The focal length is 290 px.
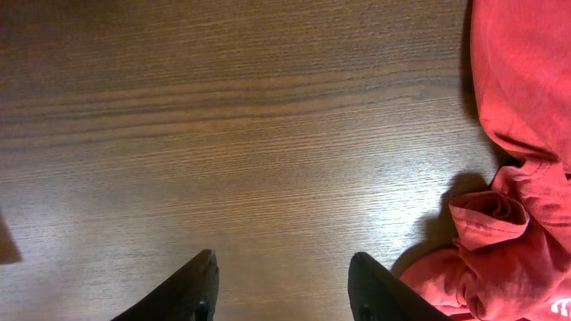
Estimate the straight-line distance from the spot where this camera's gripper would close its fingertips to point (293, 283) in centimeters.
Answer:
19.6

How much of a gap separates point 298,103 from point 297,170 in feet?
0.175

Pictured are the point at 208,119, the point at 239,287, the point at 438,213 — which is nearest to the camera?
the point at 208,119

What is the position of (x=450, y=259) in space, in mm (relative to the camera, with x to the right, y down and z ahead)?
(145, 87, 249)

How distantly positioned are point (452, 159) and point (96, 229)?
307mm

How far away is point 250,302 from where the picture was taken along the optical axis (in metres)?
0.280

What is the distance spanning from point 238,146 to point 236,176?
0.025 meters

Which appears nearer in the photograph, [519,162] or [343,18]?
[343,18]

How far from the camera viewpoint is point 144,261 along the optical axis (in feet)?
0.865

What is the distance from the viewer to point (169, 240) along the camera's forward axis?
256 mm

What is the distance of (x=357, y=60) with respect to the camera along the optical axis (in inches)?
8.06

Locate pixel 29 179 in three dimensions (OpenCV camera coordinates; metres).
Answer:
(-0.209, 0.017, 0.236)

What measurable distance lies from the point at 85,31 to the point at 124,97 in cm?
4.9

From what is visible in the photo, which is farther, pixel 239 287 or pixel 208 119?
pixel 239 287

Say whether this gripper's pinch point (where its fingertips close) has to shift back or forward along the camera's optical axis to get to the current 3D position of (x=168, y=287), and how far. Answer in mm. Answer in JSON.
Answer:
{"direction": "back", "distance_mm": 28}

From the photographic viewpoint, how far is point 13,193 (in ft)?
0.789

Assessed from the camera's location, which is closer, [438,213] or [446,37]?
[446,37]

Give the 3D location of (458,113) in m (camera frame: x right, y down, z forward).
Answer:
(0.133, -0.035, 0.218)

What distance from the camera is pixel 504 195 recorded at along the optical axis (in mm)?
228

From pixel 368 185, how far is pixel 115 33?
0.220 metres

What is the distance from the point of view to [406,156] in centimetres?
22.9

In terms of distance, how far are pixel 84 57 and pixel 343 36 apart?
0.603ft

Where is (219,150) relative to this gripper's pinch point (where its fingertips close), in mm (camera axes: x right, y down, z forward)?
(-49, -42, 133)

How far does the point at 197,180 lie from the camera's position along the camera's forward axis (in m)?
0.236

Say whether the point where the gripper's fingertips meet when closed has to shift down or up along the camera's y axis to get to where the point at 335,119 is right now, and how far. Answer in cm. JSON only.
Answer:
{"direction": "up", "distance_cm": 6.5}

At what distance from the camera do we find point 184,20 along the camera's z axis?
0.644 feet

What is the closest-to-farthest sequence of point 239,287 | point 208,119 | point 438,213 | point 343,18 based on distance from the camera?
point 343,18 → point 208,119 → point 438,213 → point 239,287
